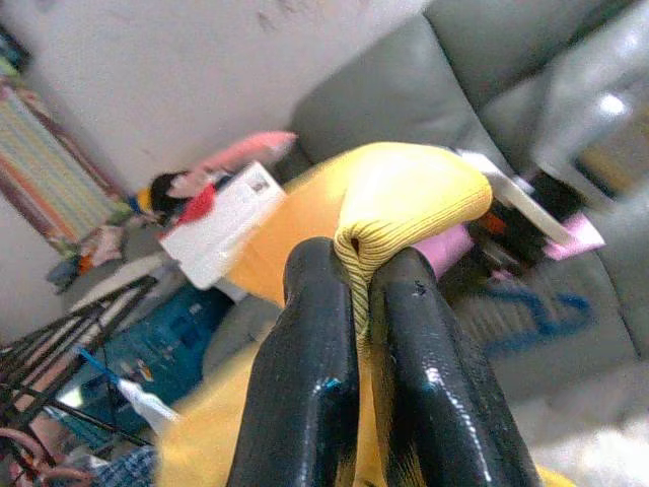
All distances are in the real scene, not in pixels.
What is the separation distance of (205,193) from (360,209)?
3.574 ft

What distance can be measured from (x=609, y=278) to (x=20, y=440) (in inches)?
37.29

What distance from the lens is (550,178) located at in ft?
0.878

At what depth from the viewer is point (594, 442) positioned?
84.1cm

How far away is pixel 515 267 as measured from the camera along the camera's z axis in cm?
27.7

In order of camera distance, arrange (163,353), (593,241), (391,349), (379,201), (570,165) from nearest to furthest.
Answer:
(391,349)
(379,201)
(570,165)
(593,241)
(163,353)

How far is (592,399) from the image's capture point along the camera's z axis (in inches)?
35.53

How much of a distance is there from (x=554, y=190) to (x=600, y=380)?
87.1cm

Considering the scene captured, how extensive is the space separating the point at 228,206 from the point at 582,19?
38.30 inches

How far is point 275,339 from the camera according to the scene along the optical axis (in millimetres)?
66

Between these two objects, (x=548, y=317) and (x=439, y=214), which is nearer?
(x=439, y=214)

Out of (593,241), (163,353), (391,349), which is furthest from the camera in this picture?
(163,353)

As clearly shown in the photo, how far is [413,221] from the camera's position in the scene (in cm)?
8.7

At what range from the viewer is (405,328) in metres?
0.065

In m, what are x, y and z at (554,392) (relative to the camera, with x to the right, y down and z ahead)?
(0.498, 0.327, 0.895)

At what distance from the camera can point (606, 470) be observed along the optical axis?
79.8cm

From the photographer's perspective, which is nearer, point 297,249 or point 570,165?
point 297,249

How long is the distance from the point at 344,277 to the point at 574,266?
80.6 cm

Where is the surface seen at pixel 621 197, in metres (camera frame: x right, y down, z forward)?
(0.183, -0.029, 0.253)

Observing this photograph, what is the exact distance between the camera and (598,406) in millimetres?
884

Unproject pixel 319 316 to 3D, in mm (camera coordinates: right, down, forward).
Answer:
(-1, 12, 66)

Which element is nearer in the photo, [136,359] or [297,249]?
[297,249]

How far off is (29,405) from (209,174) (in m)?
0.830
